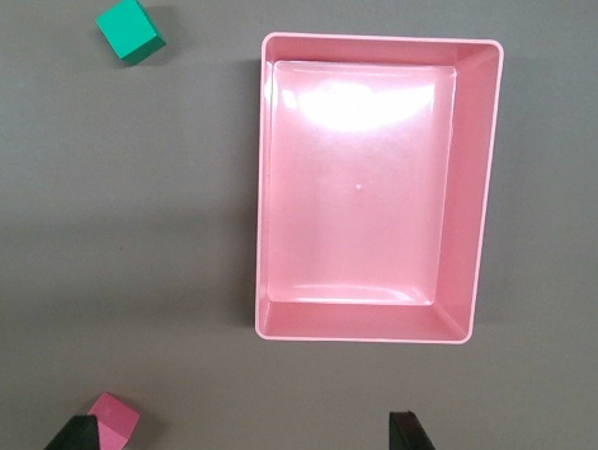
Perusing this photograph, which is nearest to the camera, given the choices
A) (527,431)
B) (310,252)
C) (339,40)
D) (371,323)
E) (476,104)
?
(339,40)

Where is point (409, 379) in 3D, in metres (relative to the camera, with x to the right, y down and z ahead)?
(0.148, 0.208, 0.661)

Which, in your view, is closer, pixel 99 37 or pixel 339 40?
pixel 339 40

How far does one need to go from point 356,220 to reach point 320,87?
0.167m

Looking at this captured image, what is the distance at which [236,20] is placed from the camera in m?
0.573

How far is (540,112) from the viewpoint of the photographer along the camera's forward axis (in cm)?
60.5

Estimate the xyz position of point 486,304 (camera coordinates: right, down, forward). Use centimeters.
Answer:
(24.4, 10.4, 64.6)

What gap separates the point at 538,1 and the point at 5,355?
2.620 feet

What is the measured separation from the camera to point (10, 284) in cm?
61.7

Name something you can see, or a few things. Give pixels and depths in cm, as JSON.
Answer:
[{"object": "pink bin", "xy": [479, 188], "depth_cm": 53.6}]

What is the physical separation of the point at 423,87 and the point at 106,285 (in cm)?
46.4

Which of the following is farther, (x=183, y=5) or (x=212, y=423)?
(x=212, y=423)

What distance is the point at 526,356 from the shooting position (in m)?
0.660

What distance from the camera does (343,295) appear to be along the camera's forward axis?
0.635 metres

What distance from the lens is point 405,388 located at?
2.174 feet

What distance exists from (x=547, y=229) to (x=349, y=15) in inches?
14.15

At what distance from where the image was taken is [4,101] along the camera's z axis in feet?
1.892

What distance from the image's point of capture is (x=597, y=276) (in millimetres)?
644
